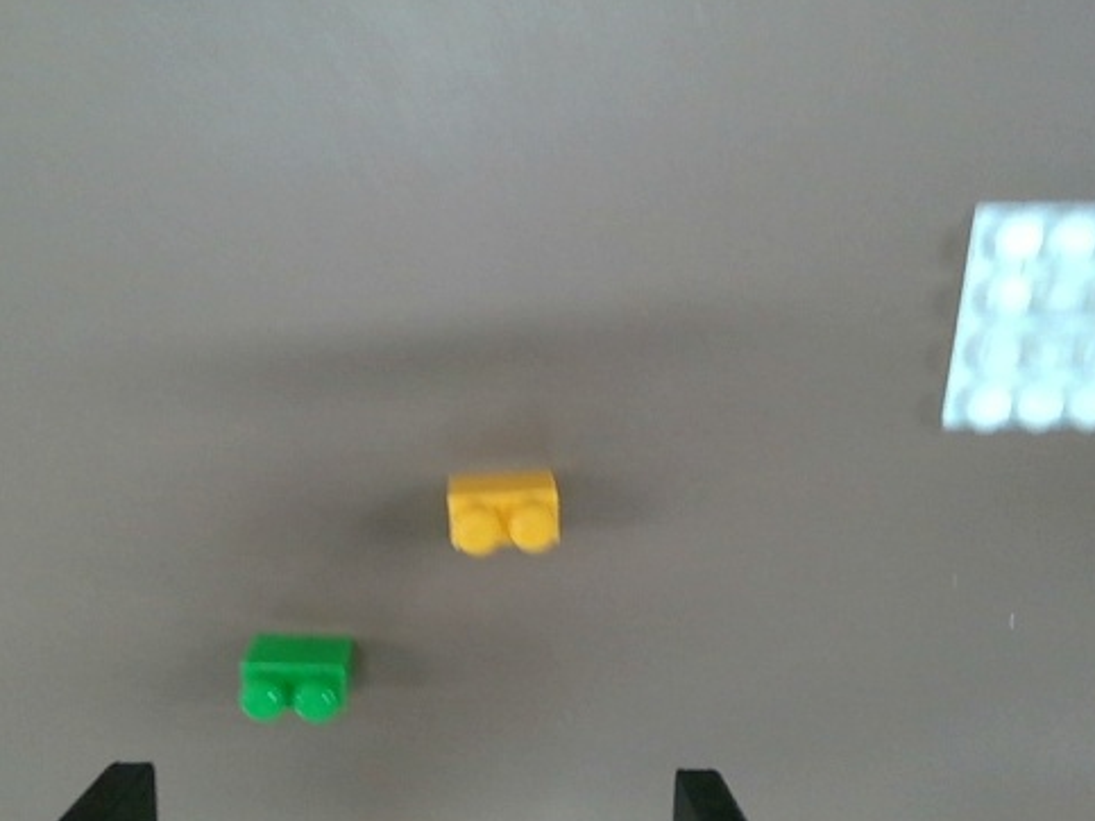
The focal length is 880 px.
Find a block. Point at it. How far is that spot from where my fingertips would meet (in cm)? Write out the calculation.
Where the fingertips would meet: at (418, 786), depth ≈ 16.4 cm
Block: at (499, 511), depth ≈ 50.4 cm
Forward = object depth - fingertip depth = 50.4 - 16.4 = 34.0 cm
Right of the fingertips ≈ 2.5 cm
Down from the fingertips ≈ -3.0 cm
Total distance = √(forward² + right² + down²) = √(34.0² + 2.5² + (-3.0)²) = 34.2 cm
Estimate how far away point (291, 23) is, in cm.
45.5
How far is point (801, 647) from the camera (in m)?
0.58
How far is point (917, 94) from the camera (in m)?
0.47
